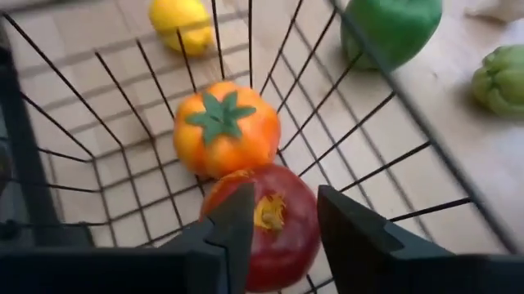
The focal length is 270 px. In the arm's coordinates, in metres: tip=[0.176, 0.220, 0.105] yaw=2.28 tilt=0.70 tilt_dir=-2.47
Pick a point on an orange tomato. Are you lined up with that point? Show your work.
Orange tomato: at (225, 134)
Spot straight below the gripper: (280, 204)
Gap right in the image ≈ -0.034 m
Gap up in the image ≈ 0.048 m
Image right, in the arm's axes = (cos(yaw), sin(yaw)) = (cos(2.28), sin(2.28)) = (-0.651, 0.759)
Image up, in the arm's axes = (-sin(yaw), cos(yaw)) = (-0.759, -0.651)
Move = gap right × image right + gap up × image up = -0.034 × (-0.651, 0.759) + 0.048 × (-0.759, -0.651) = (-0.014, -0.057) m
Target = tip + move = (0.176, 0.220) + (-0.014, -0.057) = (0.162, 0.163) m
Length of the move = √((-0.014)² + (-0.057)²) = 0.059 m
Lined up (within 0.02 m)? 0.059 ≥ 0.02, so no
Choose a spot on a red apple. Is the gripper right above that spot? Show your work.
Red apple: at (270, 233)
Spot straight below the gripper: (280, 204)
Gap right in the image ≈ -0.006 m
Gap up in the image ≈ -0.015 m
Image right, in the arm's axes = (cos(yaw), sin(yaw)) = (cos(2.28), sin(2.28)) = (-0.651, 0.759)
Image up, in the arm's axes = (-sin(yaw), cos(yaw)) = (-0.759, -0.651)
Move = gap right × image right + gap up × image up = -0.006 × (-0.651, 0.759) + (-0.015) × (-0.759, -0.651) = (0.015, 0.005) m
Target = tip + move = (0.176, 0.220) + (0.015, 0.005) = (0.191, 0.225) m
Length of the move = √(0.015² + 0.005²) = 0.016 m
Lined up (within 0.02 m)? 0.016 < 0.02, so yes
